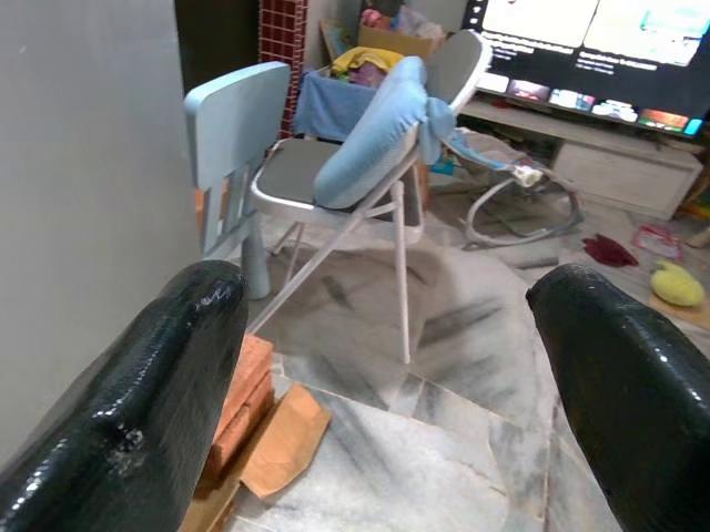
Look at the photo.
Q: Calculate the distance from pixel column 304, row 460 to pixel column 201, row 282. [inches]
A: From pixel column 304, row 460 to pixel column 201, row 282 it is 35.0 inches.
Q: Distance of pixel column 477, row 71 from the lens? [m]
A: Pixel column 477, row 71 lies at roughly 0.782 meters from the camera.
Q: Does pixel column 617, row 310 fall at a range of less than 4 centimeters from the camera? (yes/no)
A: no
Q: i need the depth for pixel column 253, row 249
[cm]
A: Looking through the camera, pixel column 253, row 249 is about 116.3 centimeters away.
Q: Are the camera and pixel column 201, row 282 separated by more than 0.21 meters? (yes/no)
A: no
